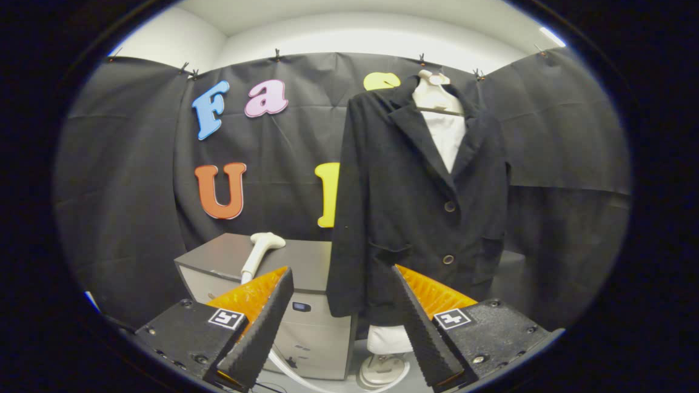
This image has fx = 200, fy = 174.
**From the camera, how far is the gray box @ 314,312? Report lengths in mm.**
It's roughly 365 mm from the lens.

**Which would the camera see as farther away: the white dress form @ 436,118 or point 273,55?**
Point 273,55 is farther.

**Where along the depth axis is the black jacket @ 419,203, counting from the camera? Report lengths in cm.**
34.8 cm from the camera.

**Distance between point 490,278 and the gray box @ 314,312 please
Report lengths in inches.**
That's roughly 17.3 in.

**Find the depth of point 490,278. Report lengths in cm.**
The depth is 34.8 cm.

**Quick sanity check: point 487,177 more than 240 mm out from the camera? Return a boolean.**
true

